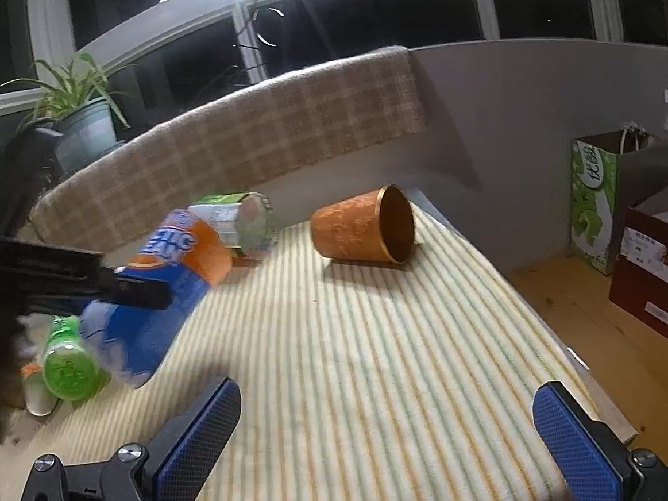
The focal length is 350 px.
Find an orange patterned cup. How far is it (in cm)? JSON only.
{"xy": [370, 227], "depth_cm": 30.0}
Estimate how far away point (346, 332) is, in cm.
27.2
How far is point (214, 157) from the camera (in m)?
0.413
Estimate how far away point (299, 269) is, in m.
0.369
